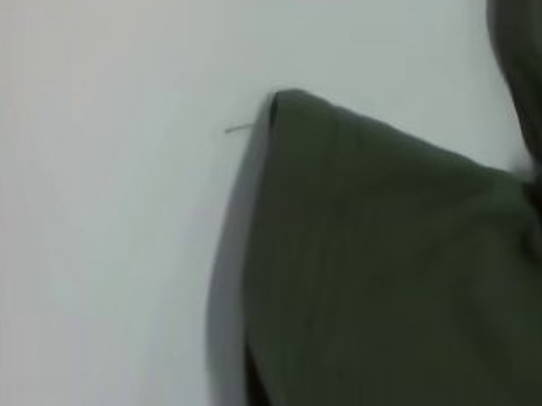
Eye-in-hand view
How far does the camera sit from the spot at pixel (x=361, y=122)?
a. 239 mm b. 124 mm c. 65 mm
a
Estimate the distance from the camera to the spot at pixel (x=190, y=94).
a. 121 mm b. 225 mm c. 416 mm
b
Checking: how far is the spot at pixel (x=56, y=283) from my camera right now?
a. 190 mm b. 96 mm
a
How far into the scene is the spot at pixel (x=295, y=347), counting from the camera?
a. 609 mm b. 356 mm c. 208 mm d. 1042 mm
c
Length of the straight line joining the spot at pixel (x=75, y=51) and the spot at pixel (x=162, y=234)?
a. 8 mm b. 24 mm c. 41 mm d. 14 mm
c
